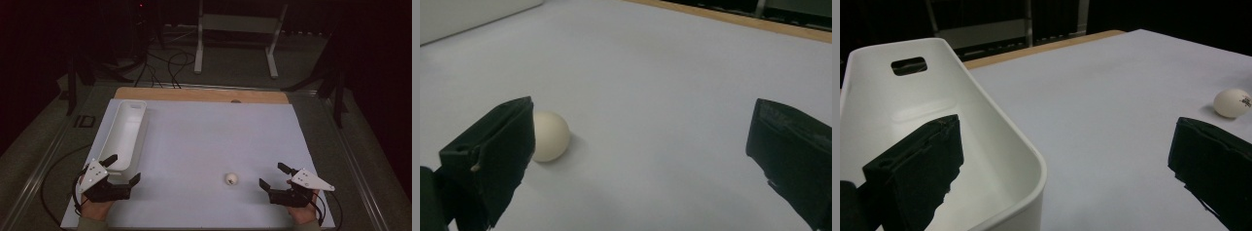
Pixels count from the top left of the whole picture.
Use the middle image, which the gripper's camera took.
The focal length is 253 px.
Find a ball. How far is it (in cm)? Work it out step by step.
Position in the image: (550, 135)
Endpoints: (551, 161), (552, 112)
Span in the image = sqrt((552 - 551)^2 + (161 - 112)^2) = 49 px
Physical span: about 3.7 cm
Depth = focal length * physical span / span in the image = 253 * 3.7 / 49 = 19.1 cm
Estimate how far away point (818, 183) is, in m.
0.063
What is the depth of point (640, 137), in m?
0.229
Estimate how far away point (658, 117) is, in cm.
24.8
